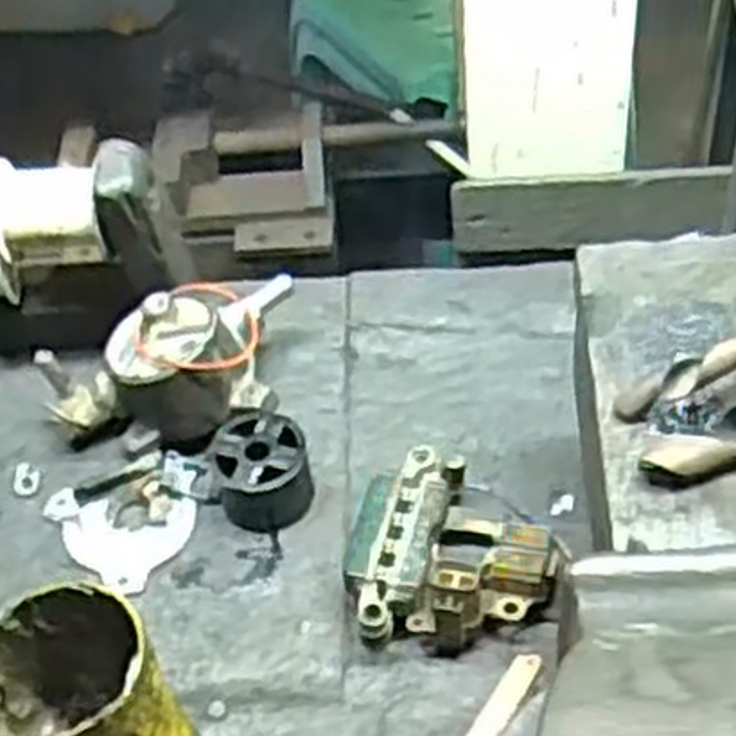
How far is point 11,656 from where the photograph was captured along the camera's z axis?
22.13 inches

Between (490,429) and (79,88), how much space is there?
207.7 centimetres

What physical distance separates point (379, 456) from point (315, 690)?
0.499 ft

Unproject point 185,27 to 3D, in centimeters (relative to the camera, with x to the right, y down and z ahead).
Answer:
(-37.9, -70.8, 276.8)

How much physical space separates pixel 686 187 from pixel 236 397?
0.976 ft

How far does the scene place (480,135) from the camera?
89.2 centimetres

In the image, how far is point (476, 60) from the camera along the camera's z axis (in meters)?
0.851

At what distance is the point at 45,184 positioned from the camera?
70.7 cm

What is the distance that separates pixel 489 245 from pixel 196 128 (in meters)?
0.372

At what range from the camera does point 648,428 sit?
1.733 feet

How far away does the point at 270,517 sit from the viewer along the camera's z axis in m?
0.695

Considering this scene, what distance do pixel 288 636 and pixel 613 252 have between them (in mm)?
253

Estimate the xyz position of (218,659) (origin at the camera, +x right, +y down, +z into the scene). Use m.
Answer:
(-0.076, 0.149, 0.650)

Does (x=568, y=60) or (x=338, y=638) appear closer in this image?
(x=338, y=638)

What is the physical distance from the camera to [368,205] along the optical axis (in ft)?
3.956

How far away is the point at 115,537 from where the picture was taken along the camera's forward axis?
2.300 feet

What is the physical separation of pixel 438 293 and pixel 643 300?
24.1 centimetres

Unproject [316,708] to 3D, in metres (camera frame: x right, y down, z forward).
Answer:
(-0.025, 0.168, 0.627)

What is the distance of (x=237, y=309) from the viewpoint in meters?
0.730

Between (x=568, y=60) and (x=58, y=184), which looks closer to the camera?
(x=58, y=184)
